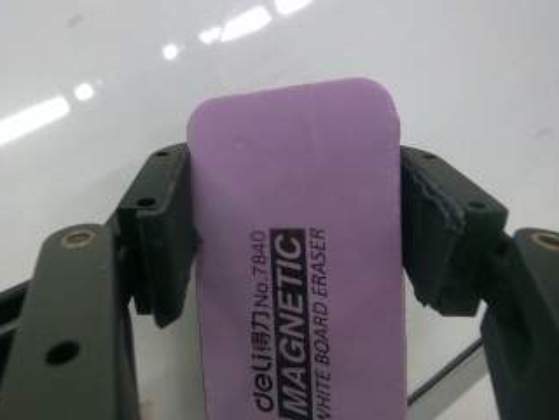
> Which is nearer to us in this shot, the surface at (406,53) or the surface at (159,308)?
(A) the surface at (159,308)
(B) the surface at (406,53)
(A) the surface at (159,308)
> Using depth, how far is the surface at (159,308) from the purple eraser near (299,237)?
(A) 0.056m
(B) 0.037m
(B) 0.037m
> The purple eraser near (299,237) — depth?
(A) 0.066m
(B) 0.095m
(B) 0.095m
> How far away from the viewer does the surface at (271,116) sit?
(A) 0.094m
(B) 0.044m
(A) 0.094m
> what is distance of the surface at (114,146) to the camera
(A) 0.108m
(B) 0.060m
(A) 0.108m
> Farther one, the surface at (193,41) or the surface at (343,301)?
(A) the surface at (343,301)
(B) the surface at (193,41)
(B) the surface at (193,41)
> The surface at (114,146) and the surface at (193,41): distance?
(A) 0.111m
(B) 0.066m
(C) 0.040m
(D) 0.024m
(C) 0.040m
